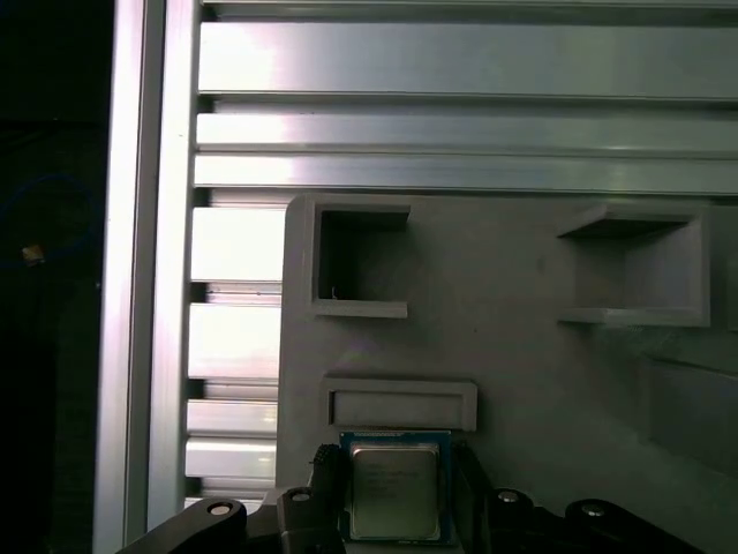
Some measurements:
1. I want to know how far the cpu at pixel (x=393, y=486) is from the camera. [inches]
5.7 inches
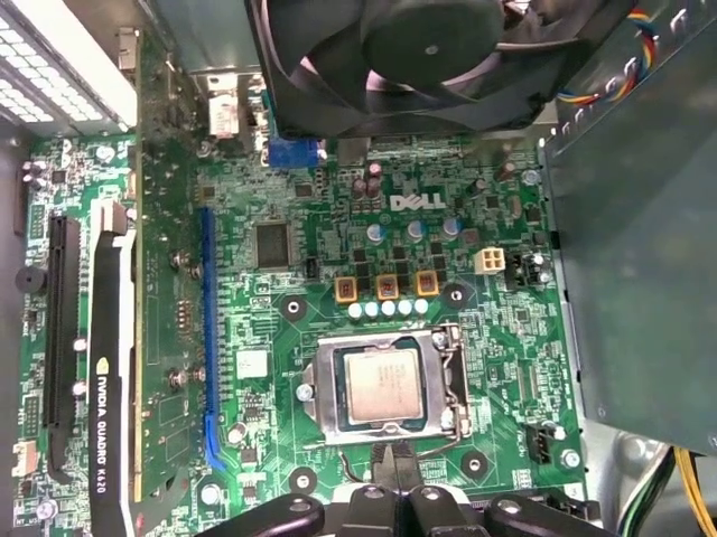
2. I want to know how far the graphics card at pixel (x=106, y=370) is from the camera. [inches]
4.9 inches
